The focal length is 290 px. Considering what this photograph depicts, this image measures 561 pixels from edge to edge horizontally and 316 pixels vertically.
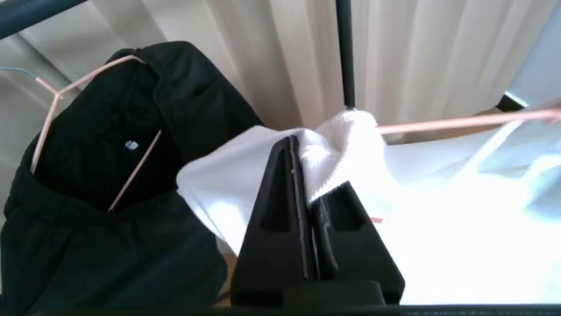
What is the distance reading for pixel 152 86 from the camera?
1.344 ft

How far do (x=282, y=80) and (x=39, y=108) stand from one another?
527 mm

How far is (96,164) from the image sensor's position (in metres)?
0.36

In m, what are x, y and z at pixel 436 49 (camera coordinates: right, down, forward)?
(0.448, -0.309, 0.795)

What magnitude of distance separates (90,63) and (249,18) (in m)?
0.32

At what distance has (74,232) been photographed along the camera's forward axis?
30.5 cm

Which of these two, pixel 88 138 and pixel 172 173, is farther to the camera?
pixel 172 173

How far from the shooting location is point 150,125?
42.0 cm

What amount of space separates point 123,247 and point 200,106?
23.6cm

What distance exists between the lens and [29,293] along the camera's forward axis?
0.28 metres

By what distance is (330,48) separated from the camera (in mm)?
676

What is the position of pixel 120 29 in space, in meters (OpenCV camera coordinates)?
(-0.281, -0.231, 0.502)

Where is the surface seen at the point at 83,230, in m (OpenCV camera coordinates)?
(-0.215, 0.079, 0.311)

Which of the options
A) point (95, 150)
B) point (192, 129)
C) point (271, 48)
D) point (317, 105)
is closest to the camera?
point (95, 150)

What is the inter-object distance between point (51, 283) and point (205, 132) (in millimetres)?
281

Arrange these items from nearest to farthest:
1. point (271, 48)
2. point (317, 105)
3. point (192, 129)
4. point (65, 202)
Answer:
1. point (65, 202)
2. point (192, 129)
3. point (271, 48)
4. point (317, 105)

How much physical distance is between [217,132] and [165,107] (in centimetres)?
10.1

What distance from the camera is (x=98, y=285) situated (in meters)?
0.34

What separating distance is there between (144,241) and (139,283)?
6.5 cm

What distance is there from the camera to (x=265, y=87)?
0.76 meters

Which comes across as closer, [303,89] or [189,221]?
[189,221]

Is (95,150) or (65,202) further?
(95,150)

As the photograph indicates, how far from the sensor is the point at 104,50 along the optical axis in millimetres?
518
